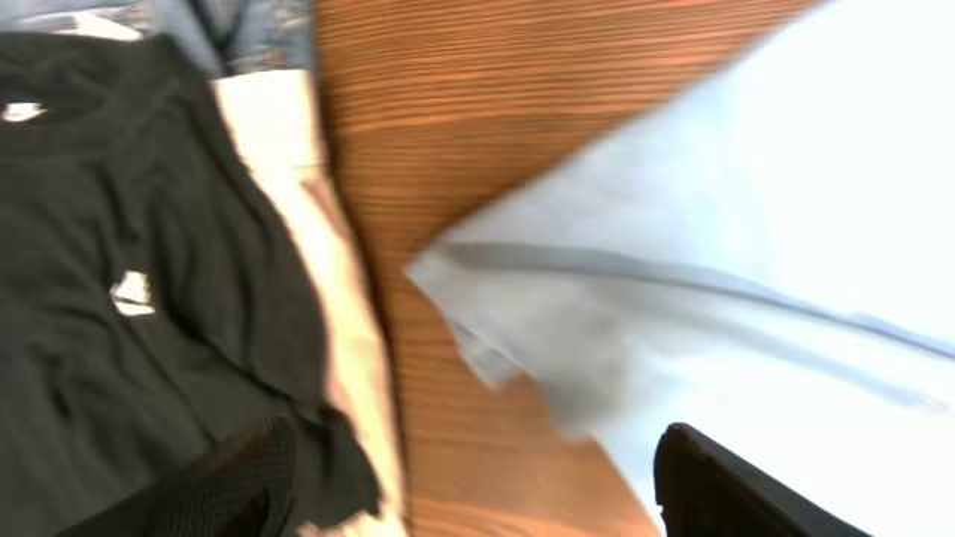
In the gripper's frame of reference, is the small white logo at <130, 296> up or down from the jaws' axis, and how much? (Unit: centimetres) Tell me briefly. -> It's 4.5 centimetres down in the gripper's frame.
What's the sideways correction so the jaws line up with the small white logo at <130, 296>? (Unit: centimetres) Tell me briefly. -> 17.4 centimetres left, more or less.
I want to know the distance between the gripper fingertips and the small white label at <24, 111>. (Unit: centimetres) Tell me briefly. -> My estimate: 29.1 centimetres.
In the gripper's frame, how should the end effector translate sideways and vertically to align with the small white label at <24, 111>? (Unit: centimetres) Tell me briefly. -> The gripper should go 22.7 centimetres left and 3.8 centimetres up.
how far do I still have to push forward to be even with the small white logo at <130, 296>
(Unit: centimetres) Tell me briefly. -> 13.9 centimetres more.
